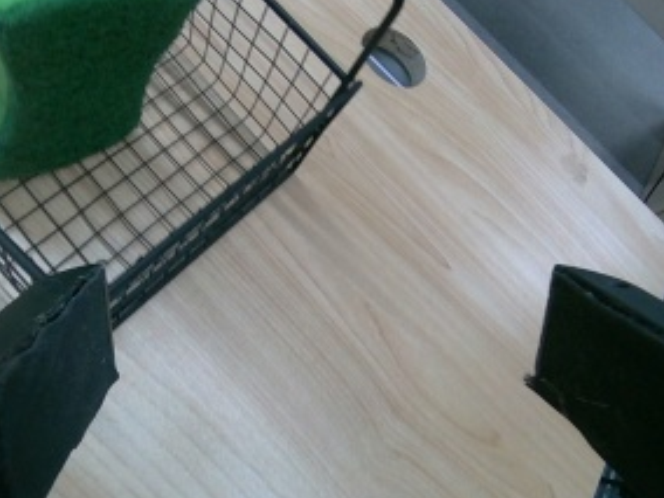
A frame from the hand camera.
(1) Please report the distance between the lens and the sponge located at (68, 61).
Options: 6.1 inches | 3.7 inches | 2.2 inches
Solution: 6.1 inches
(2) Which is nearer in depth, the point at (597, 75) or the point at (506, 445)?
Options: the point at (597, 75) | the point at (506, 445)
Solution: the point at (506, 445)
(3) I want to know how far the point at (288, 71) is from the camera.
Options: 16.9 inches | 24.5 inches | 11.6 inches
Solution: 11.6 inches
(4) If I'm looking through this camera, how far away is the point at (277, 316)?
Options: 4.4 inches | 6.4 inches | 9.4 inches | 3.0 inches
Solution: 9.4 inches
(5) From where this photo was taken, how far away is the point at (557, 496)?
Options: 10.7 inches | 6.8 inches
Solution: 10.7 inches
(6) Is the point at (400, 206) further back in the scene than the point at (38, 253)?
Options: Yes | No
Solution: Yes
